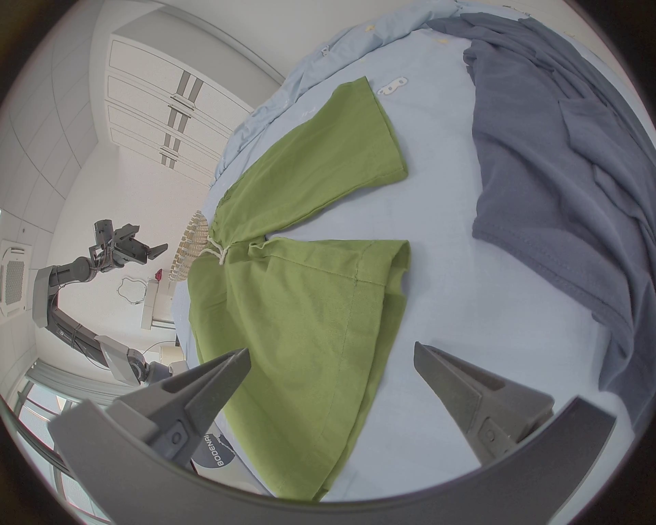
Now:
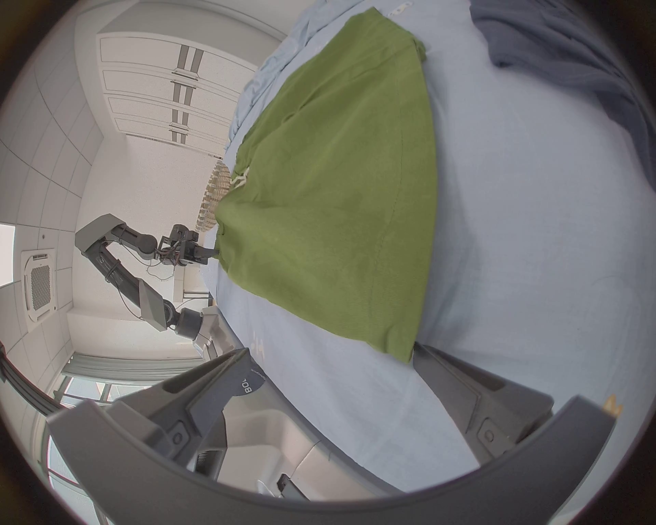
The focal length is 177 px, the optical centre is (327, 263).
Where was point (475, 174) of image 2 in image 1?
[411, 382]
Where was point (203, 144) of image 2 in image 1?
[191, 173]
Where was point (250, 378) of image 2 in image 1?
[221, 450]
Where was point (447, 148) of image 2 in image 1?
[394, 345]
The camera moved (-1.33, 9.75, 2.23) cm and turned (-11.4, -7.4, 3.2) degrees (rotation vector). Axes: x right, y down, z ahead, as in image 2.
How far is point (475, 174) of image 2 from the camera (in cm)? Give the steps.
Same point in image 1: (411, 382)
Lens distortion: too large to triangulate
Depth by eye ≈ 7.1 cm
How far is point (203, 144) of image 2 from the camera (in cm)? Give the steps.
Same point in image 1: (191, 173)
Lens distortion: too large to triangulate
Depth by eye ≈ 164.6 cm
